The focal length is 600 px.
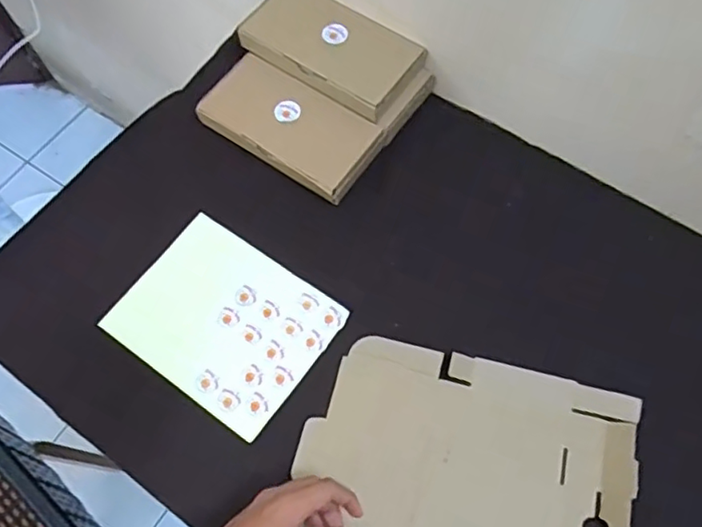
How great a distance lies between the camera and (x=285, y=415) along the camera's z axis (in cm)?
58.5

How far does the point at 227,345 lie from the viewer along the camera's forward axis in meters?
0.617

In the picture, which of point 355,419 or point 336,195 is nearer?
point 355,419

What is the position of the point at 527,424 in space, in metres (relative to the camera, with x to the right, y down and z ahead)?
(0.171, 0.157, 0.582)

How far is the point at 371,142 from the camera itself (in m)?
0.686

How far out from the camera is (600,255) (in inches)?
31.61

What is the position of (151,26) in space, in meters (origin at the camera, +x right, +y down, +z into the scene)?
(-0.476, -0.565, 1.429)

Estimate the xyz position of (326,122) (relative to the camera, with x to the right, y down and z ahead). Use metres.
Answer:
(-0.029, -0.163, 0.693)

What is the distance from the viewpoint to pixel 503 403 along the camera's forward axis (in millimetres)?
590

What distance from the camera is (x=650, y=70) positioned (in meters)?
0.590

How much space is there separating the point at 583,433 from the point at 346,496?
24.1 centimetres

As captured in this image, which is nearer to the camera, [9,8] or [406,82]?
[406,82]

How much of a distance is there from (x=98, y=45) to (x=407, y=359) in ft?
3.954

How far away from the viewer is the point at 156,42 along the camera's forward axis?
1469mm

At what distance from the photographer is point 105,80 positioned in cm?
154.1

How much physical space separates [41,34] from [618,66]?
1232mm

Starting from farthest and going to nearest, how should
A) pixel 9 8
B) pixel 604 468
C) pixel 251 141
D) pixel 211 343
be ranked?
pixel 9 8, pixel 251 141, pixel 211 343, pixel 604 468

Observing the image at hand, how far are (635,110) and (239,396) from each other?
1.620ft

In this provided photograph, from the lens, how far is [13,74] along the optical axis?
163.7 cm

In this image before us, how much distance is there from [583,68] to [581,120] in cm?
5.4

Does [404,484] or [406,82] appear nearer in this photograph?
[404,484]

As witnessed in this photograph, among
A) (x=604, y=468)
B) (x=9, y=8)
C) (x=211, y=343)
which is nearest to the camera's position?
(x=604, y=468)

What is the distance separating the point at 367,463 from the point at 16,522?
1.960 ft
